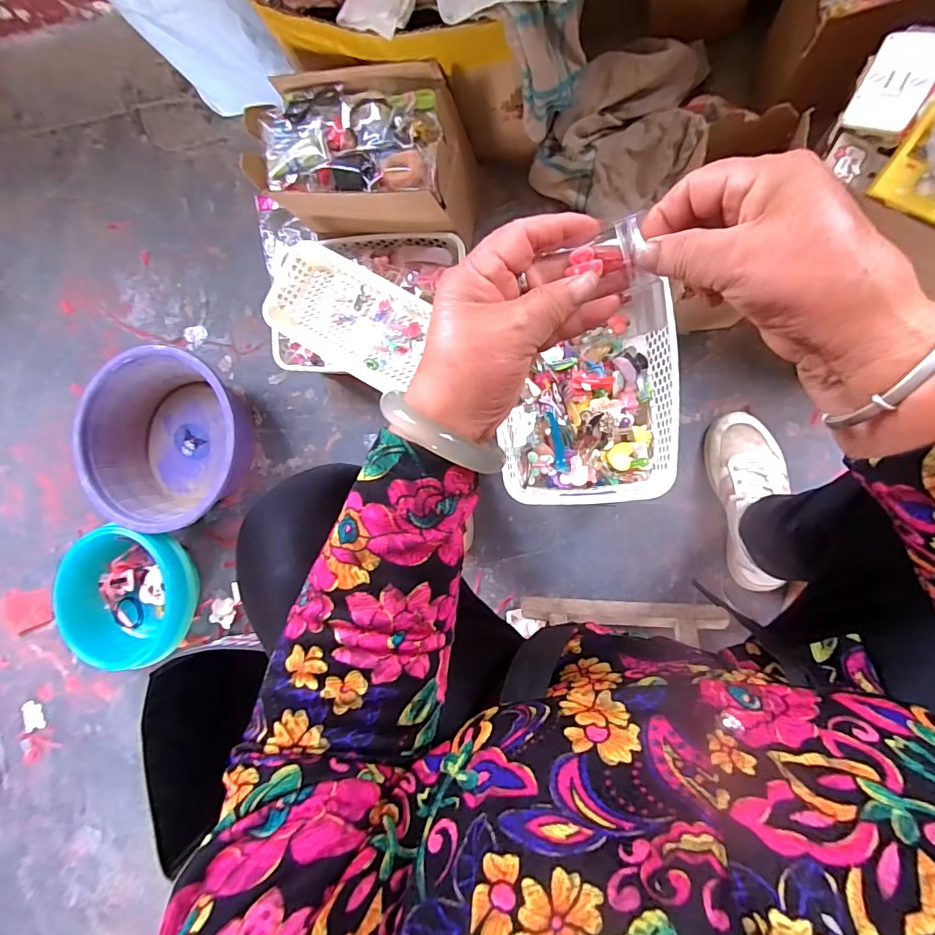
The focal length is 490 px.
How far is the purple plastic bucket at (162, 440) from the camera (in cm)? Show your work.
Edges: (162, 344), (162, 533)
Real size ≈ 31.4 cm
Apparent size = 533 − 344 = 189 px
Distance = focal length × real size ÷ apparent size = 490 × 31.4 ÷ 189 = 81.4 cm
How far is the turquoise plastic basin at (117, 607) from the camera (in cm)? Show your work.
Edges: (114, 524), (114, 672)
Real size ≈ 25.2 cm
Apparent size = 672 − 524 = 148 px
Distance = focal length × real size ÷ apparent size = 490 × 25.2 ÷ 148 = 83.4 cm
